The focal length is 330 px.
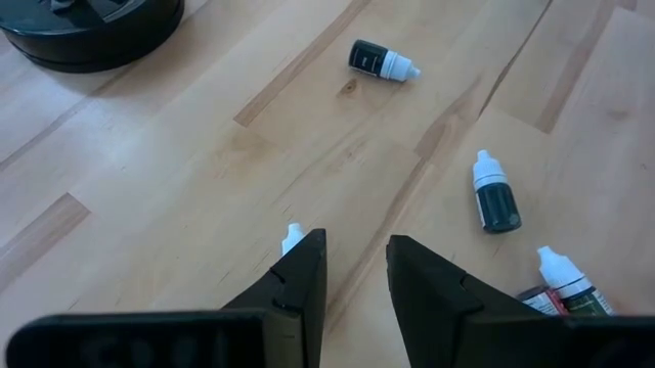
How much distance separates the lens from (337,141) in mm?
212

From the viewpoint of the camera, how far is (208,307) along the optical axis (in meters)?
0.168

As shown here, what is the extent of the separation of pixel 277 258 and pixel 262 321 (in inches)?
5.80

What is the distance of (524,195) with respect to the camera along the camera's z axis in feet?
0.643

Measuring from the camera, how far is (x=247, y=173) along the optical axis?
201mm

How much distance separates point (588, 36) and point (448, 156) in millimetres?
166

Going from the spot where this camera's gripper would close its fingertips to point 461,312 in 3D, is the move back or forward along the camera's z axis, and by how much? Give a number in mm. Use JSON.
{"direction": "back", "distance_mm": 49}

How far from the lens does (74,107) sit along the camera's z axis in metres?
0.222

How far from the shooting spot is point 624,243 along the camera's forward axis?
18.4cm

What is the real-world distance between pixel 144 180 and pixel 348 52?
0.539 ft

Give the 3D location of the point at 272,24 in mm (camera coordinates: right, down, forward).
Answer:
(-45, -128, 258)

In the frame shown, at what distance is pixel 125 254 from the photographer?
0.590ft

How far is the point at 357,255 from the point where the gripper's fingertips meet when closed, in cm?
7.3

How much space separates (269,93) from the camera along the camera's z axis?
0.228m

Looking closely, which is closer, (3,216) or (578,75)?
(3,216)

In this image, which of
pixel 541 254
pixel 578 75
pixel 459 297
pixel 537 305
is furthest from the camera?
pixel 578 75

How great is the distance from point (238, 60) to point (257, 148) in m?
0.078

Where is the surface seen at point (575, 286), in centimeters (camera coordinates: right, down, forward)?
(11.9, 4.8, 15.8)

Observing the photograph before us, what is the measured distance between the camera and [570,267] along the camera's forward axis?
0.536ft

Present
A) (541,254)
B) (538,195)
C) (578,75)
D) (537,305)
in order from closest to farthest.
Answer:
(537,305) → (541,254) → (538,195) → (578,75)

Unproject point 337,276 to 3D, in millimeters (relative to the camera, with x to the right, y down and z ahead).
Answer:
(4, 47, 175)

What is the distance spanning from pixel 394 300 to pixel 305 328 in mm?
41

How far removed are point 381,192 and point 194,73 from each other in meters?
0.158

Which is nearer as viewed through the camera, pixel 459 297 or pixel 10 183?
pixel 459 297

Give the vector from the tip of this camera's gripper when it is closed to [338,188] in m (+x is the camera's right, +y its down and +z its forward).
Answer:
(-0.005, -0.018, 0.088)

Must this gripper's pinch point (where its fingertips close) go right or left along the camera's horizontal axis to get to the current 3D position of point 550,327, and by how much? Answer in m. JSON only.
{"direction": "right", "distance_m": 0.017}

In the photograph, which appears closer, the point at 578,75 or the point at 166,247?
the point at 166,247
